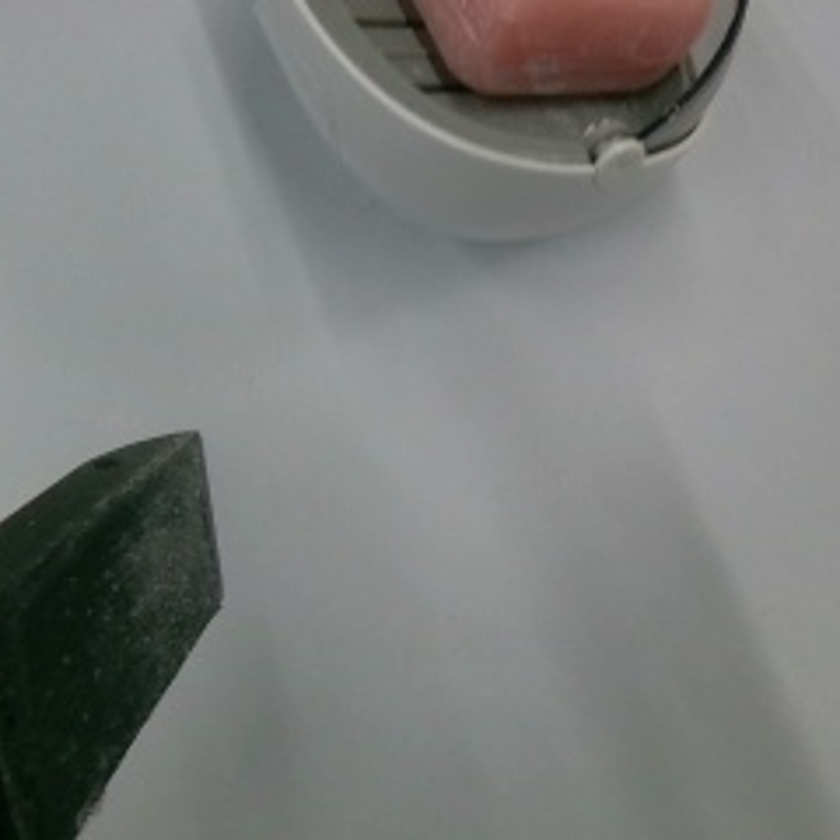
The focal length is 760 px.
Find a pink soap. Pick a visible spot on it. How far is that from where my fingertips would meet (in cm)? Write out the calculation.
Where the fingertips would meet: at (587, 463), depth ≈ 11.2 cm
Pink soap: at (526, 47), depth ≈ 13.2 cm
Forward = object depth - fingertip depth = 13.2 - 11.2 = 2.0 cm
Right of the fingertips ≈ -0.9 cm
Down from the fingertips ≈ -7.1 cm
Distance = sqrt(forward^2 + right^2 + down^2) = sqrt(2.0^2 + (-0.9)^2 + (-7.1)^2) = 7.4 cm
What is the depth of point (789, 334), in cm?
17.1
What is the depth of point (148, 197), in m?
0.183
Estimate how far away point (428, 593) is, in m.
0.156
